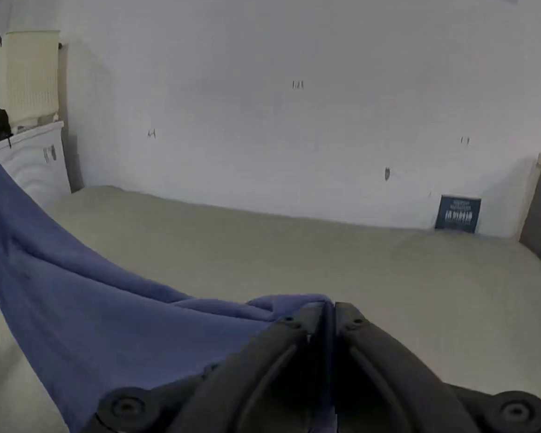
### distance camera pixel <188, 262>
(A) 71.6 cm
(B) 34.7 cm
(A)

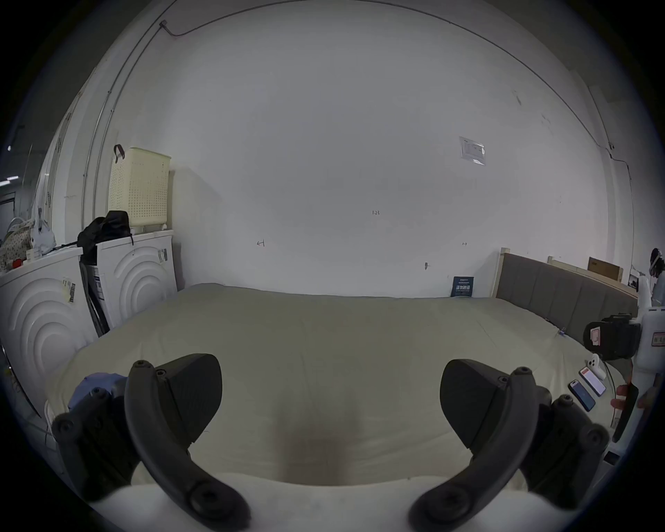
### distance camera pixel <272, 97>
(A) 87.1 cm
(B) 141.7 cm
(A)

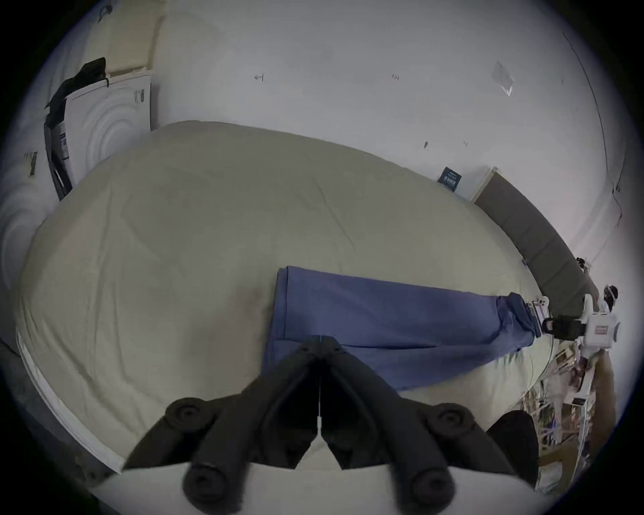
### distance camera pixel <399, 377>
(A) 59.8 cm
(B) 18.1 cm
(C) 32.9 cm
(B)

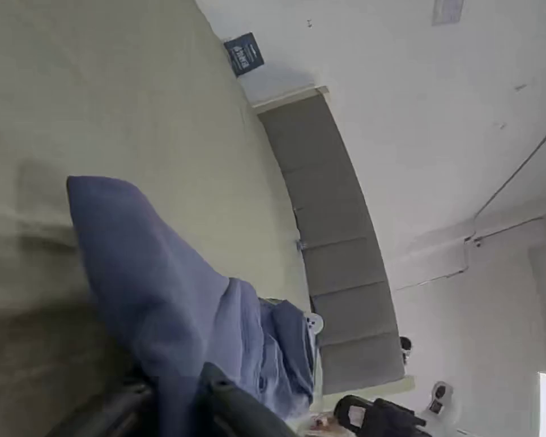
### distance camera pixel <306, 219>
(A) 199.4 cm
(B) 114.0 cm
(B)

